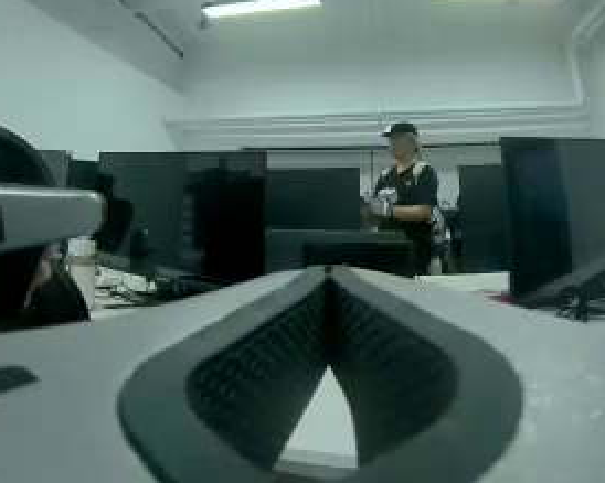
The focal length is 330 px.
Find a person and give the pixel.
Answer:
(400, 181)

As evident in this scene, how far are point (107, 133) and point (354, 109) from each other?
2833 millimetres

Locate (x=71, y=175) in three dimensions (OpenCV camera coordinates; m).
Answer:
(-0.901, -0.193, 1.171)

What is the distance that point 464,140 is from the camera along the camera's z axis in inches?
132.17

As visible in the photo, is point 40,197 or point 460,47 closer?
point 40,197

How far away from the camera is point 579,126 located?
2795mm

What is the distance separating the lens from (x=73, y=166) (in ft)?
3.821

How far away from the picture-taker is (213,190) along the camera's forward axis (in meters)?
0.872

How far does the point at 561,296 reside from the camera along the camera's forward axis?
687 millimetres

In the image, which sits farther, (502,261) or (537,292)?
(502,261)

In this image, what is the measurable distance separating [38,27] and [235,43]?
251.1 cm

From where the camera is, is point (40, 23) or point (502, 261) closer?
point (502, 261)

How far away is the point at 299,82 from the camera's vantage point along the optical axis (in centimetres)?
374.2

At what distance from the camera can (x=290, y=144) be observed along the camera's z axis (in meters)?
3.996

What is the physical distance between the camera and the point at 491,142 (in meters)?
3.291

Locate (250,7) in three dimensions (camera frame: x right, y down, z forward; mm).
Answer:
(-526, -2080, 2507)

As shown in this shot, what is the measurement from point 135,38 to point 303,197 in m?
3.768

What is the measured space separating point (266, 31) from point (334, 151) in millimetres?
1851
